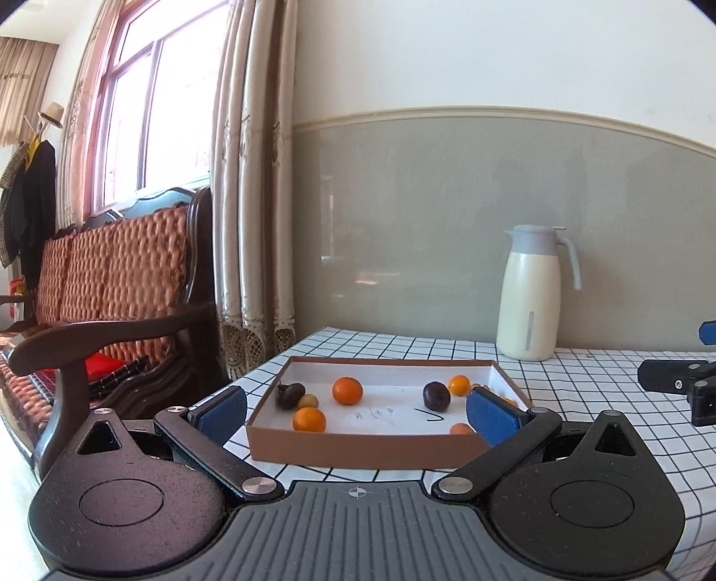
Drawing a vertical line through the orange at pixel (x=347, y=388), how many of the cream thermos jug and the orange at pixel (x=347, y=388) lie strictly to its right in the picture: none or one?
one
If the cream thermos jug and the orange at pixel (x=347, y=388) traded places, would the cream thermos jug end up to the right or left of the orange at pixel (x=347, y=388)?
left
